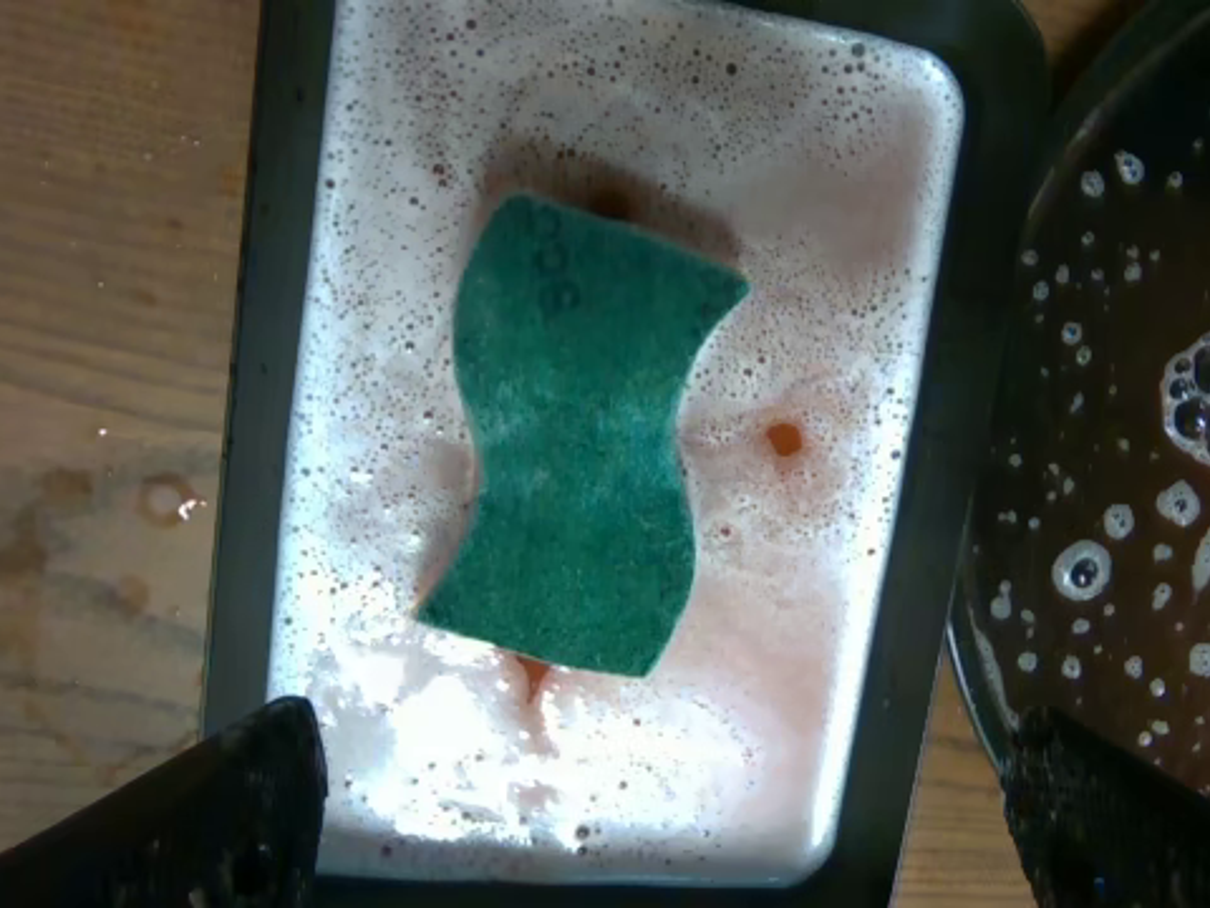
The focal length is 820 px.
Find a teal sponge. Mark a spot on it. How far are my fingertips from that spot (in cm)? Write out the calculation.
Where the fingertips would meet: pixel (657, 746), depth ≈ 9.5 cm
Teal sponge: pixel (586, 432), depth ≈ 21.3 cm
Forward = object depth − fingertip depth = 21.3 − 9.5 = 11.8 cm
Right of the fingertips ≈ -2.0 cm
Down from the fingertips ≈ -4.0 cm
Straight-line distance = √(forward² + right² + down²) = √(11.8² + (-2.0)² + (-4.0)²) = 12.6 cm
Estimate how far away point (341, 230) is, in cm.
21.3
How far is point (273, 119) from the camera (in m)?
0.208
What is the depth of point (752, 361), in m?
0.238
